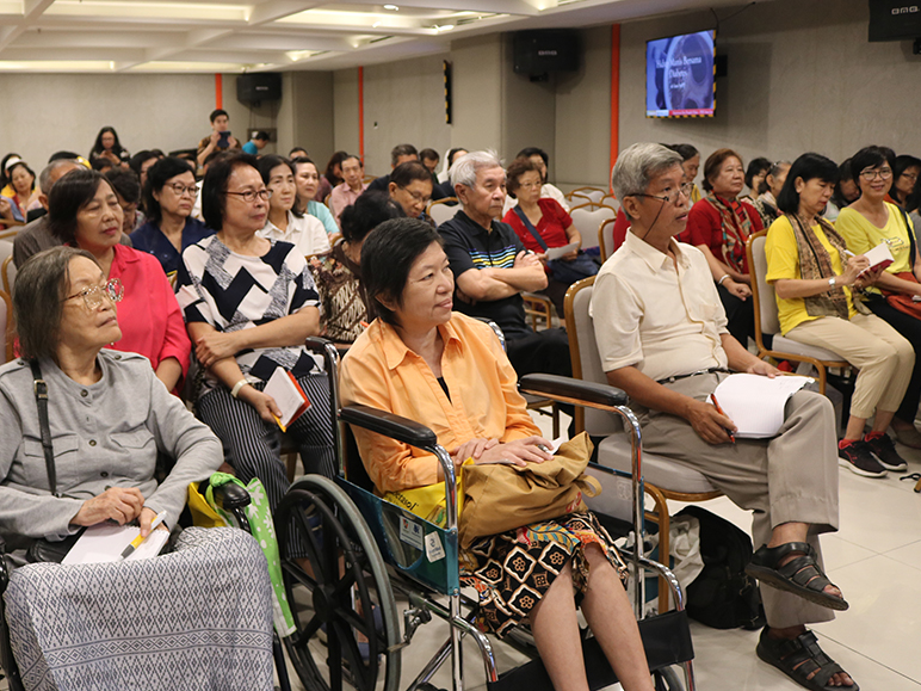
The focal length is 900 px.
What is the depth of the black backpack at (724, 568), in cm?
260.5
